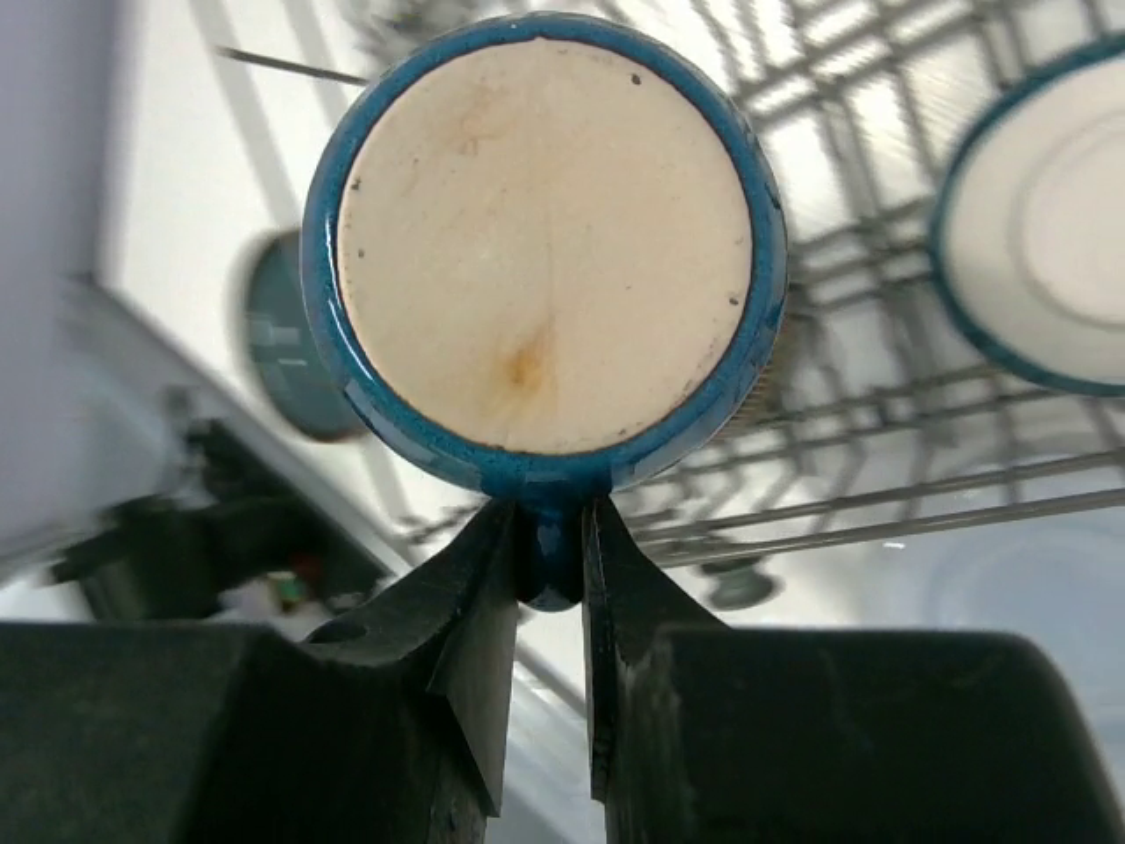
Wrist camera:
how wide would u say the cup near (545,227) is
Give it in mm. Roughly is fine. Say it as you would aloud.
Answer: Seventy-six millimetres
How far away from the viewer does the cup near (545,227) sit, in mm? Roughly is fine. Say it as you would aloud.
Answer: One hundred four millimetres
